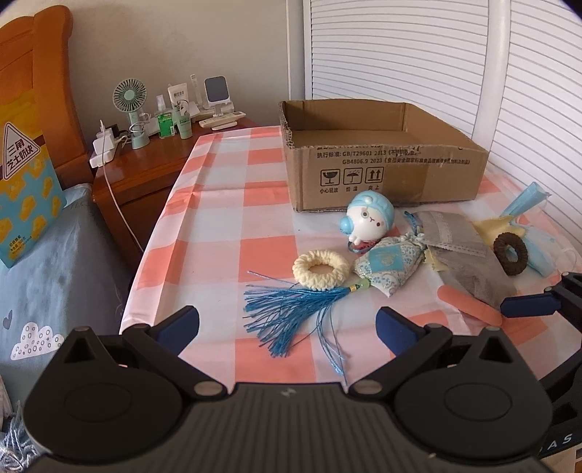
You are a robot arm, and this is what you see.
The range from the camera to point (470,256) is 208 millimetres.
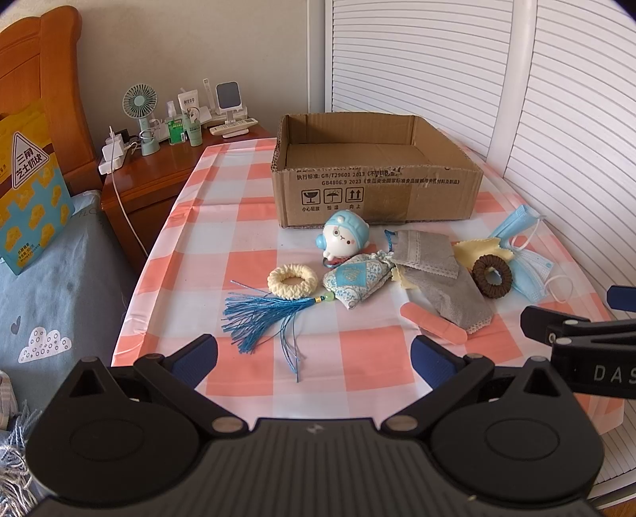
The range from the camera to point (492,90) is 457 millimetres.
